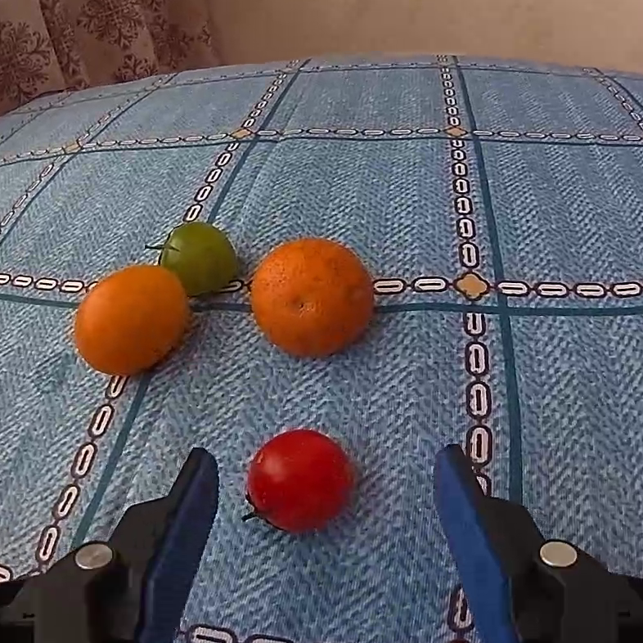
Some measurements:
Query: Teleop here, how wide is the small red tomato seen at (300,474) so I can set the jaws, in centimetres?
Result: ~3 centimetres.
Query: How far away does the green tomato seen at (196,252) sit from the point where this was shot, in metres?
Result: ~0.18 metres.
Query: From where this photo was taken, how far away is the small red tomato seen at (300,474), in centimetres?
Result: ~12 centimetres.
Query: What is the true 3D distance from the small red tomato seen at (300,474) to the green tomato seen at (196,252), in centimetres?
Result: ~10 centimetres.
